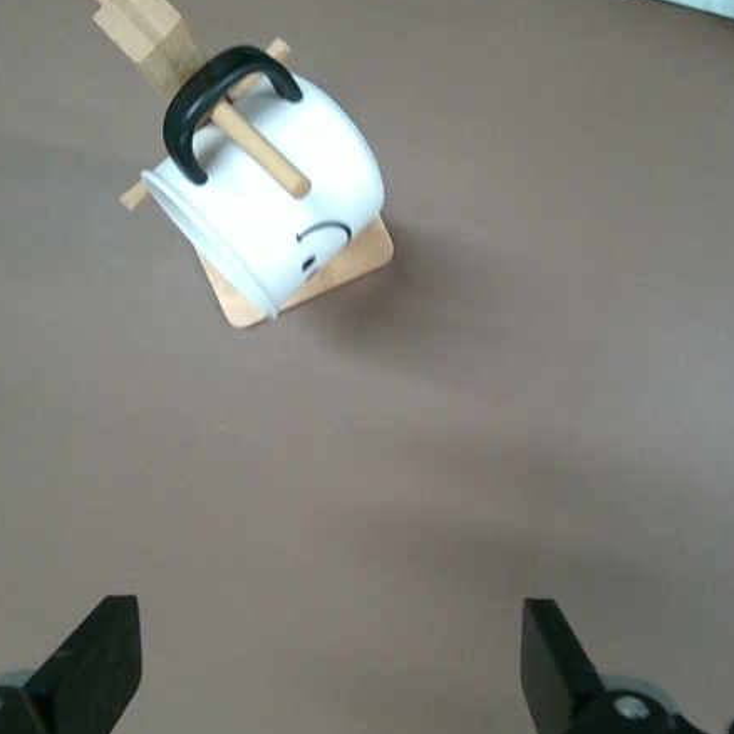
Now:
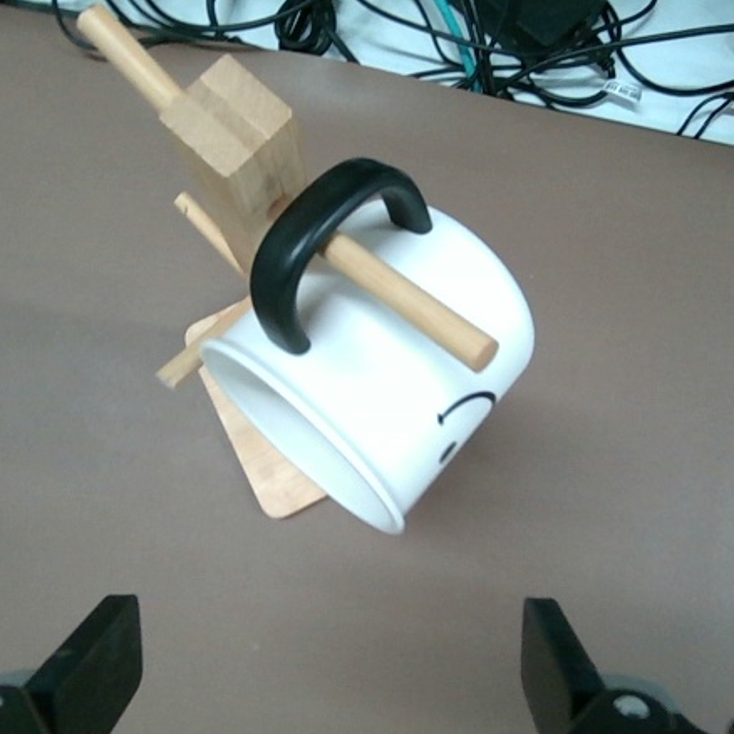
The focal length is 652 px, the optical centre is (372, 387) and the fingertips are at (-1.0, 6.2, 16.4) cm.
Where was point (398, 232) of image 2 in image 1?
[278, 100]
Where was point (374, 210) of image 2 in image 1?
[262, 82]
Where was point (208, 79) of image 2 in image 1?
out of view
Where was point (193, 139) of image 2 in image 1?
[116, 35]
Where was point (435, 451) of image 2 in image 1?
[297, 262]
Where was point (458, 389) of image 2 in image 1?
[313, 217]
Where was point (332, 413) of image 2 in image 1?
[222, 227]
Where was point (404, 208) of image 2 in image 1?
[278, 84]
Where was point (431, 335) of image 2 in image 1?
[272, 175]
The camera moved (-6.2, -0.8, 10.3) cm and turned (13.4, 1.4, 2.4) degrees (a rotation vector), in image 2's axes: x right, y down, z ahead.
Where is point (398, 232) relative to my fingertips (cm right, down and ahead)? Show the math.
Same point in image 1: (278, 100)
Lens distortion: small
Without the rotation = (278, 100) rotated by (-13.4, -1.4, -2.4) degrees = (261, 271)
Disparity in x = 261 − 398 = -137 px
Pixels from centre = 261 − 372 = -111 px
Depth = (focal length × move right − pixels from centre × move ahead) / disparity = (652 × (-6.2) − (-111) × 10.3) / (-137) = (-4042.4 − (-1143.3)) / (-137) = -2899.1 / (-137) = 21.2 cm
Right of the camera = (x − centre x) × depth / focal length = (398 − 372) × 21.2 / 652 = 0.8 cm
Down from the camera = (y − centre y) × depth / focal length = (232 − 387) × 21.2 / 652 = -5.0 cm
Offset = (right, down, depth) − fingertips = (0.8, -5.0, 21.2) − (-1.0, 6.2, 16.4) = (1.8, -11.2, 4.8) cm
Between the fingers? no
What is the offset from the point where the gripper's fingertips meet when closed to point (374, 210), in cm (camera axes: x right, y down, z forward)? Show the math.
Same point in image 1: (262, 82)
Lens distortion: small
Without the rotation = (262, 82) rotated by (-13.4, -1.4, -2.4) degrees = (246, 256)
Disparity in x = 246 − 374 = -128 px
Pixels from centre = 246 − 372 = -126 px
Depth = (focal length × move right − pixels from centre × move ahead) / disparity = (652 × (-6.2) − (-126) × 10.3) / (-128) = (-4042.4 − (-1297.8)) / (-128) = -2744.6 / (-128) = 21.4 cm
Right of the camera = (x − centre x) × depth / focal length = (374 − 372) × 21.4 / 652 = 0.1 cm
Down from the camera = (y − centre y) × depth / focal length = (210 − 387) × 21.4 / 652 = -5.8 cm
Offset = (right, down, depth) − fingertips = (0.1, -5.8, 21.4) − (-1.0, 6.2, 16.4) = (1.1, -12.0, 5.0) cm
Between the fingers? no
